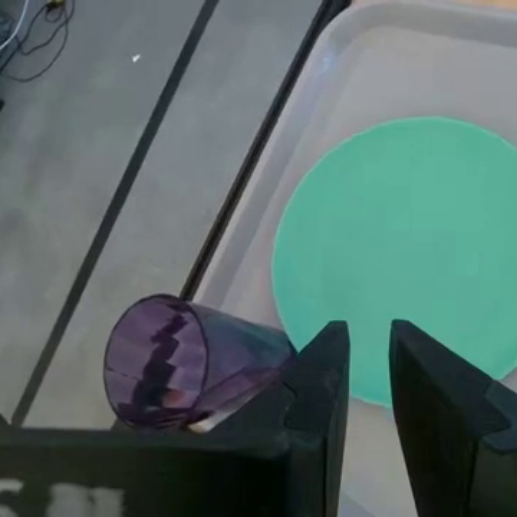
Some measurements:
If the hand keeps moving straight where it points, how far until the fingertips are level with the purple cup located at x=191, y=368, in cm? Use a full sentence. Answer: Moving straight along its axis, the tool tip reaches the level of the purple cup located at x=191, y=368 after 20.4 cm.
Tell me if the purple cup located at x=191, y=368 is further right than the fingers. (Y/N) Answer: N
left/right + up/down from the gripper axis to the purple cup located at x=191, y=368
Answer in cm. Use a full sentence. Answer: It's 10.8 cm left and 13.8 cm down in the gripper's frame.
